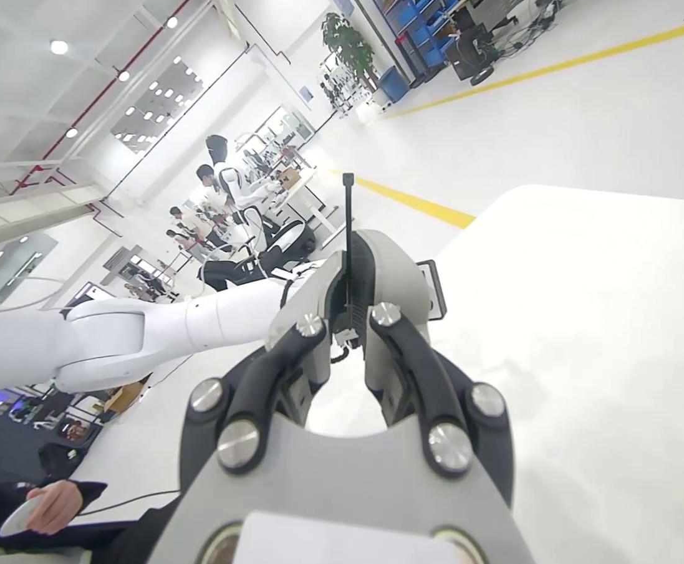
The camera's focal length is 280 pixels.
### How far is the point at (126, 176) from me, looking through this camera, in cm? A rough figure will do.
Its depth is about 541 cm.

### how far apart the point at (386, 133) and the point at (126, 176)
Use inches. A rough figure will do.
Best guess: 205 in.

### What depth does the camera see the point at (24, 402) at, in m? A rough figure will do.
Around 3.93 m.

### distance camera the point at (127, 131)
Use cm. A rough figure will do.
The depth is 523 cm.

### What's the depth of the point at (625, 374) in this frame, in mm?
Somewhere near 273 mm.

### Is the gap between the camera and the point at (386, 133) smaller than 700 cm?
yes

